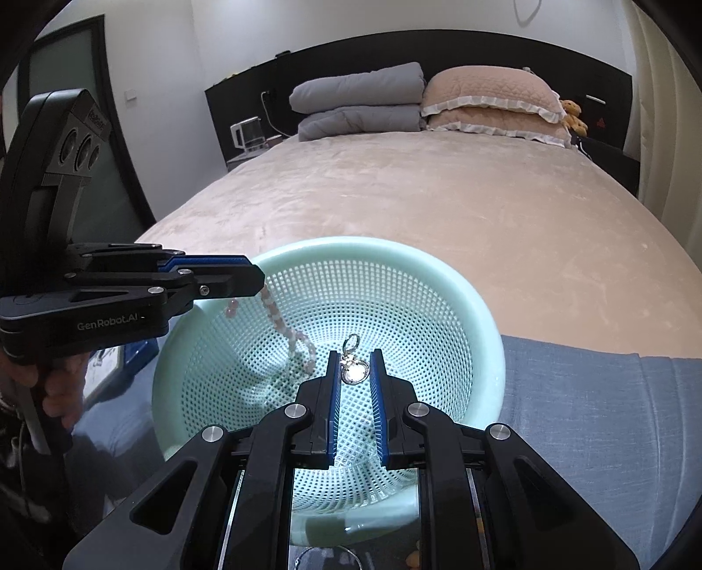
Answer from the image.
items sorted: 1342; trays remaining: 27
Is the spot at (x=536, y=472) nearer the camera than the pale green perforated basket at (x=438, y=262), or is it the reverse? Answer in a sentence.
Answer: Depth-wise, of the spot at (x=536, y=472) and the pale green perforated basket at (x=438, y=262), the nearer is the spot at (x=536, y=472).
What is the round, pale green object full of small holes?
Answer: It is a plastic basket.
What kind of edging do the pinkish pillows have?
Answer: They have a white ruffled trim along their edges.
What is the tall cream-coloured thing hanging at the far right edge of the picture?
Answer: A curtain
Pick the farther one: the spot at (x=498, y=114) or the spot at (x=372, y=298). Answer in a sentence.
Answer: In this photo, of the spot at (x=498, y=114) and the spot at (x=372, y=298), the more distant one is the spot at (x=498, y=114).
distance from camera to the spot at (x=324, y=129)? Answer in a sentence.
Answer: Relative to the camera, the spot at (x=324, y=129) sits at a depth of 42.2 inches.
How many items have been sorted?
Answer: 1342 items have been sorted.
